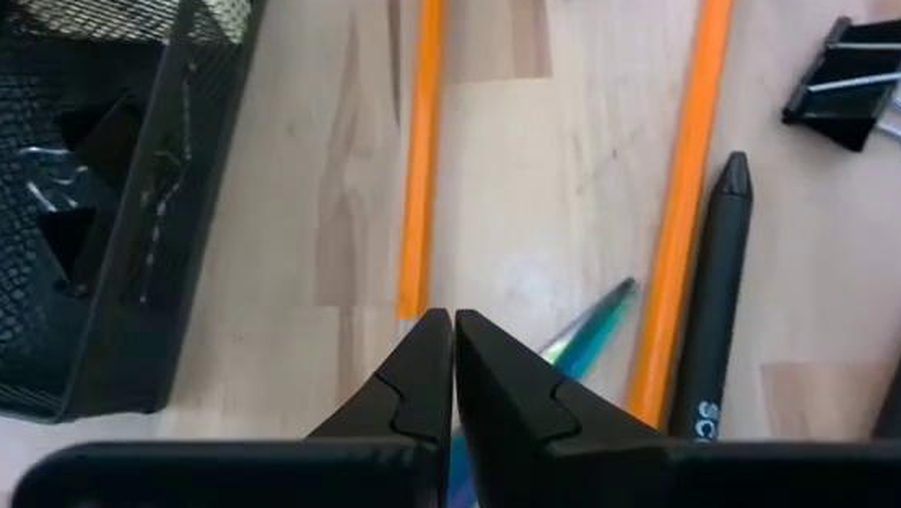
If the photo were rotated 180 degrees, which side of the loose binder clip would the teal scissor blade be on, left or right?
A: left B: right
B
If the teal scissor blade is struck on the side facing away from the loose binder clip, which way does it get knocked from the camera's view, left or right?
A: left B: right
B
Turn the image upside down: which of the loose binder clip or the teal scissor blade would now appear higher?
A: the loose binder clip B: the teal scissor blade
B
